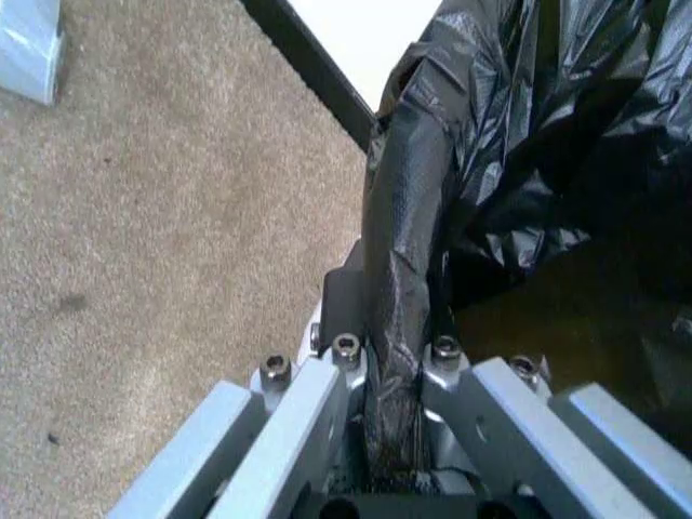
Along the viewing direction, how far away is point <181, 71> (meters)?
Maybe 0.372 meters.

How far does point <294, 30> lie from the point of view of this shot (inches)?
About 16.9 inches.

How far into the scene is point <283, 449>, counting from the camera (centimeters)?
It's about 6.6 centimeters away.

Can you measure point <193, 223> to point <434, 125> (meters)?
0.322 meters or so.

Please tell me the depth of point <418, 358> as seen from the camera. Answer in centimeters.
Around 9.3 centimeters.

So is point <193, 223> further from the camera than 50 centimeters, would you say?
no

